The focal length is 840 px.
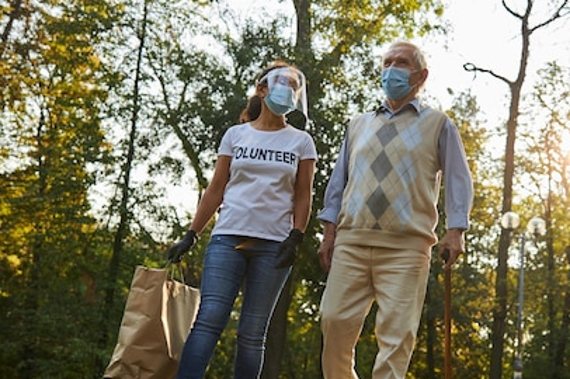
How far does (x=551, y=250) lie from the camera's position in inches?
1270

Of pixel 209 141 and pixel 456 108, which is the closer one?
pixel 209 141

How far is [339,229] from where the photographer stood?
519cm

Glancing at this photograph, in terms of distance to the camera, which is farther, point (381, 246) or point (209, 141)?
point (209, 141)

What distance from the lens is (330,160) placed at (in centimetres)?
1760

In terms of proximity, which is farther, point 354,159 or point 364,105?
point 364,105

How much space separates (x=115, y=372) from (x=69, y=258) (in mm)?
18540

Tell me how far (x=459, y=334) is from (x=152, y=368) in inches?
1200

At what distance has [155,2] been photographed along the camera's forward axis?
21300 millimetres

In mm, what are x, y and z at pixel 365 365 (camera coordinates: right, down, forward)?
(4257, 9305, 43721)

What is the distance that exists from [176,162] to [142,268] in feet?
53.9

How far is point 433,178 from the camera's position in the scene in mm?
5128

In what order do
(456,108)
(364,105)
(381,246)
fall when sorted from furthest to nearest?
(456,108) > (364,105) > (381,246)

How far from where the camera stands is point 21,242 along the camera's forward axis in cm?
2591

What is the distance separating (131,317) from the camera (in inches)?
193

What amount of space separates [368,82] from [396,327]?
1515 centimetres

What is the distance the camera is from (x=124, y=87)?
21.7m

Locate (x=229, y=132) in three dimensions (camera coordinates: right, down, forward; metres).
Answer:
(-0.35, -0.36, 5.41)

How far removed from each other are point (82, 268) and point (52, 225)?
2.01 m

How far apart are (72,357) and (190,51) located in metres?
7.80

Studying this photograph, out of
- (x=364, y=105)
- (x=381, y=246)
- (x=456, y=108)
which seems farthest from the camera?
(x=456, y=108)

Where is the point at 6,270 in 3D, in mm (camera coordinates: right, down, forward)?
(-9895, 2884, 30332)

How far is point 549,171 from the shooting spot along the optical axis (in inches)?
1214
